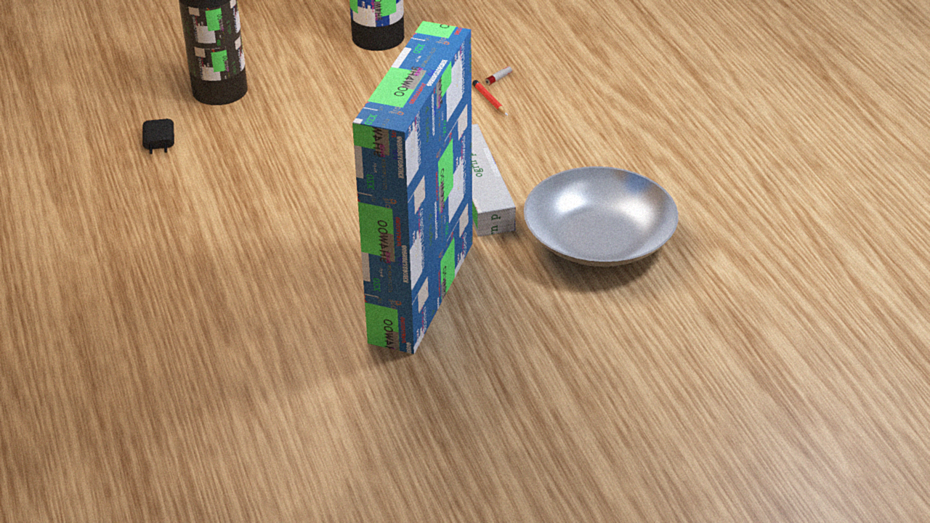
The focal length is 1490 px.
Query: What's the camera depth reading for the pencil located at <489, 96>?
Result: 201 cm.
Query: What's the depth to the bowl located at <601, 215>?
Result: 182 cm.
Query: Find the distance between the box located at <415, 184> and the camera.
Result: 151 cm.
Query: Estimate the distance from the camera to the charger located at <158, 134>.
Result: 193 cm.
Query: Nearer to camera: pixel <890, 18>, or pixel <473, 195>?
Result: Pixel <473, 195>.
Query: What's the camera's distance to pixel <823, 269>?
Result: 174 cm.
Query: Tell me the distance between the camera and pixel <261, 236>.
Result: 180 cm.
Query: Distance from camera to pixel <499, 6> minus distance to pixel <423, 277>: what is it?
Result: 60 cm.
